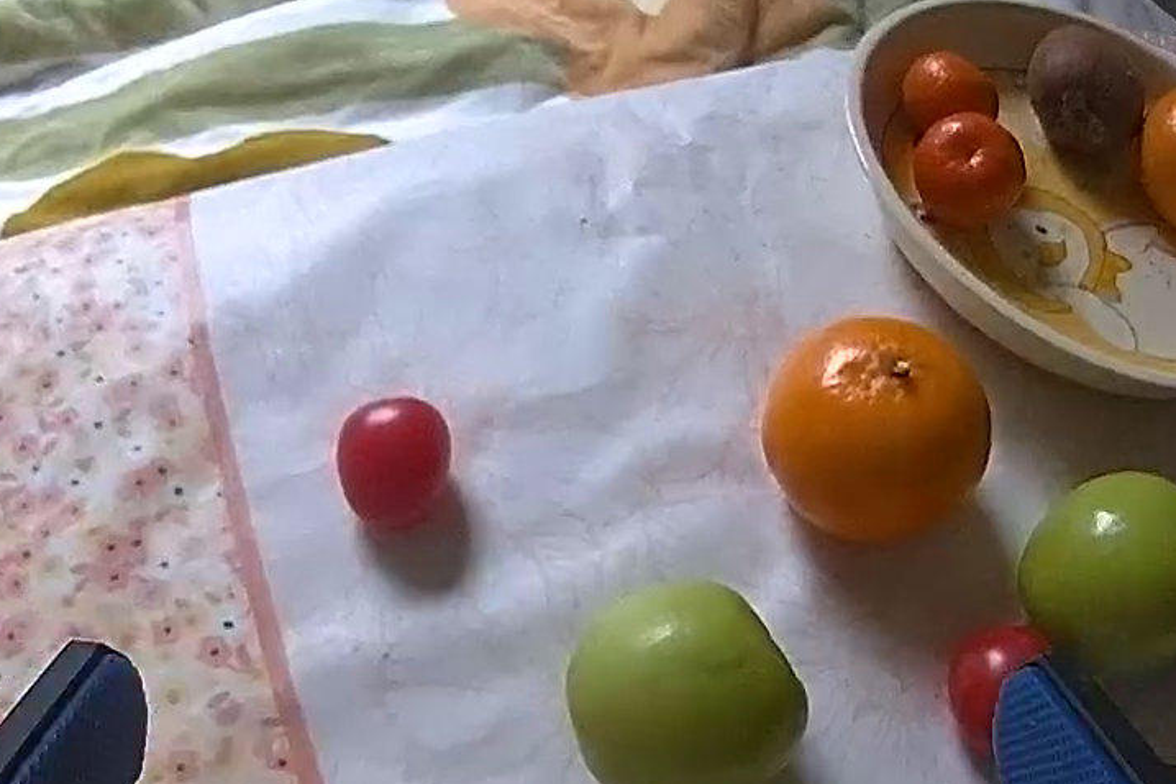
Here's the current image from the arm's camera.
Trimming the picture from its left side, which would disappear sooner: the small red fruit at (392, 455) or the green fruit at (1121, 558)?
the small red fruit
Suppose someone rolled the green apple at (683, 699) directly at the small red fruit at (392, 455). Would it head toward the left or right of the photo?
left
Which direction, left or right, would the green fruit at (1121, 558) need to go to end up on the other side of the green apple as seen by the camera?
left
Scanning the photo from its left edge to its right, does the centre come after or before the cream plate at (1084, 284)?
before
Suppose the image is rotated 180 degrees. Which of the green apple or the green fruit at (1121, 558) would end up nearer the top edge?
the green apple
